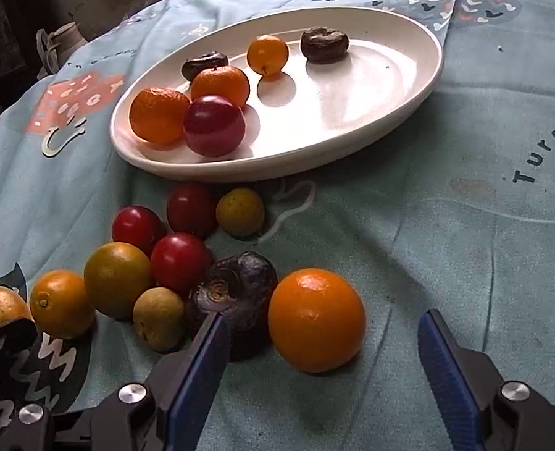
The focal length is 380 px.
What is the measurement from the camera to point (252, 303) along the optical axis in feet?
0.506

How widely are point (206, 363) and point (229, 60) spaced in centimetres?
31.6

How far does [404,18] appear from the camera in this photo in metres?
0.278

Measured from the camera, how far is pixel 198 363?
0.095m

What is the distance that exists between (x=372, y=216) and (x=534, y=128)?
12.1 cm

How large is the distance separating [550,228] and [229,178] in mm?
163

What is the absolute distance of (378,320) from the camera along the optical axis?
0.492ft

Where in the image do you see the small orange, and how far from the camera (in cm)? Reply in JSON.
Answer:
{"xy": [316, 319], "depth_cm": 13.1}

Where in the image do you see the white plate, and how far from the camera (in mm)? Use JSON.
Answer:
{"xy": [393, 90], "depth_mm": 249}

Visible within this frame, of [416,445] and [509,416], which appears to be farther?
[416,445]

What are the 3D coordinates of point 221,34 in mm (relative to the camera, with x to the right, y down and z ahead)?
(-62, -194, 354)

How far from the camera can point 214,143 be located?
0.227 metres

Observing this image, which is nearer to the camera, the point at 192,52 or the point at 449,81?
the point at 449,81

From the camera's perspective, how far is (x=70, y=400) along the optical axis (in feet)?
0.528

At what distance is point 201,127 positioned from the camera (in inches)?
8.80

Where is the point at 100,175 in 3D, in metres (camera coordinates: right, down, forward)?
(-0.144, -0.040, 0.283)

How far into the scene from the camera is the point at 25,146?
343 millimetres

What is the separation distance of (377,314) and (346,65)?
0.222 meters

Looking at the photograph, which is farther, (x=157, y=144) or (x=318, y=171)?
(x=157, y=144)

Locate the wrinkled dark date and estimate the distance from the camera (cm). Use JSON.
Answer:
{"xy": [236, 301], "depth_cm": 15.6}
